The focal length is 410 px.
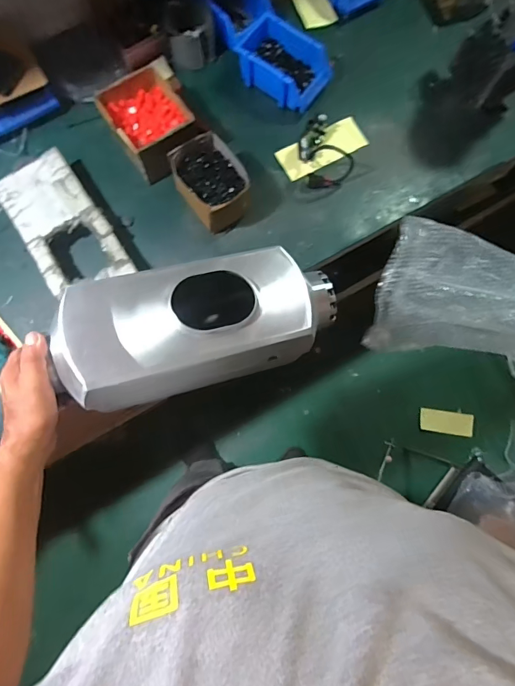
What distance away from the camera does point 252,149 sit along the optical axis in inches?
34.54

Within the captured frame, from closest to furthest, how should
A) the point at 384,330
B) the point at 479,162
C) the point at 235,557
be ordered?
the point at 235,557
the point at 384,330
the point at 479,162

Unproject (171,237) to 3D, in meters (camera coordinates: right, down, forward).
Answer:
(-0.176, -0.214, 0.826)

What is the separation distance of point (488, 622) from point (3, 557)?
1.245 ft

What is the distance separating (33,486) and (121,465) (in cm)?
103.1

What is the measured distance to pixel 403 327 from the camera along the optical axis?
0.706 meters

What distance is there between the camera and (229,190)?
30.54 inches

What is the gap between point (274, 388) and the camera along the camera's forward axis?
148.4cm

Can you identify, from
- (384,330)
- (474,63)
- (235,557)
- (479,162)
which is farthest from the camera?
(479,162)

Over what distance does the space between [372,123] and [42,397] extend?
0.853 m

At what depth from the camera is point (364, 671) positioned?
0.161 m

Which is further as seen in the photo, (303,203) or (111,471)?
(111,471)

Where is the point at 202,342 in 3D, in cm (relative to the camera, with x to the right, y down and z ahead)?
(-6.5, 0.0, 47.8)

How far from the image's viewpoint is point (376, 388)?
1436 millimetres

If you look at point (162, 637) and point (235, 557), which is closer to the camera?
point (162, 637)

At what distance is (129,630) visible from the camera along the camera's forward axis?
0.667 ft

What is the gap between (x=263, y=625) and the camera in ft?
0.630

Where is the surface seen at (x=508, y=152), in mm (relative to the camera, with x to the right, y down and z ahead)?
(563, -428, 909)

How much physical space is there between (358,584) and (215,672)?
8.2cm

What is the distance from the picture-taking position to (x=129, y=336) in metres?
0.457

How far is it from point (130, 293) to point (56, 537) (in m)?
1.178

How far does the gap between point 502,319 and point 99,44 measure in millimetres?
975

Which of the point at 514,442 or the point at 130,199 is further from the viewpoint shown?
the point at 514,442
